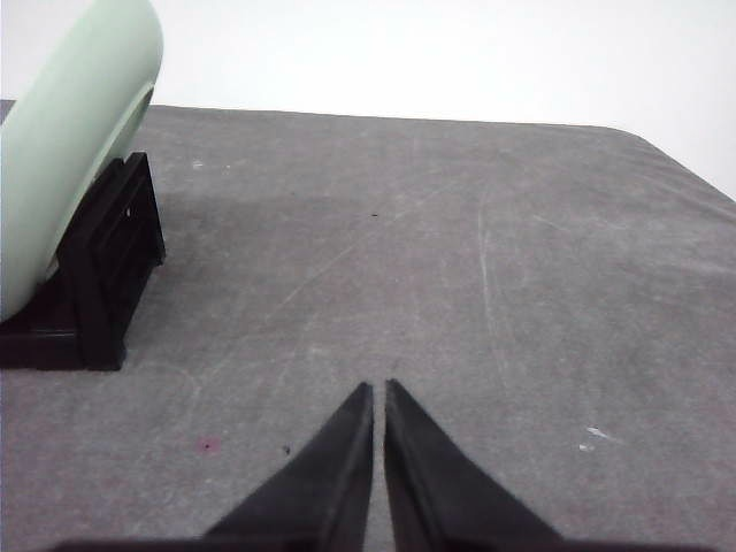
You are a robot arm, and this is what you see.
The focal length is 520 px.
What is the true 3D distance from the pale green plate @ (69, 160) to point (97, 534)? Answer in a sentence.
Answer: The segment joining the pale green plate @ (69, 160) and point (97, 534) has a length of 0.149 m.
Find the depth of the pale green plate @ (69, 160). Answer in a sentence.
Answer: In camera coordinates, the pale green plate @ (69, 160) has a depth of 0.207 m.
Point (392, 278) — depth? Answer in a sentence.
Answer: The camera sees point (392, 278) at a depth of 0.372 m.
